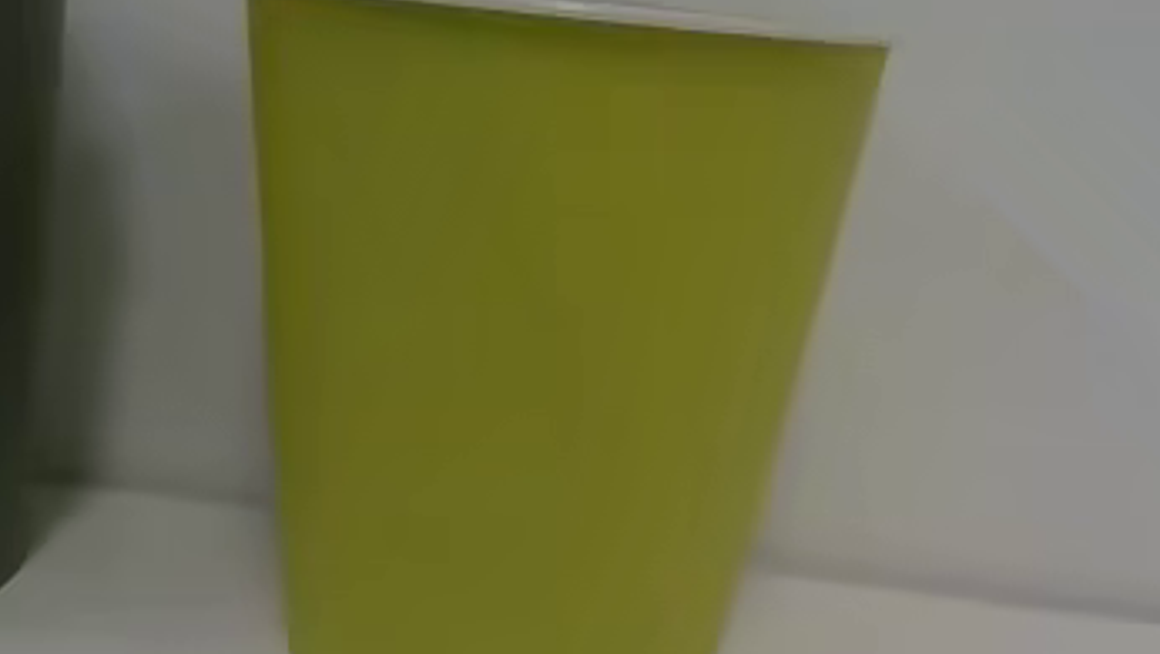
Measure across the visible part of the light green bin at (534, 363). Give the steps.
True span ≈ 16.6 cm
Edge pixels: (268, 361), (786, 402)
Apparent span = √((786 - 268)² + (402 - 361)²) = 520 px
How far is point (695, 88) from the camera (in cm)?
33.3
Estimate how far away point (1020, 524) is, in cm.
57.6
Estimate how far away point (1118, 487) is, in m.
0.565
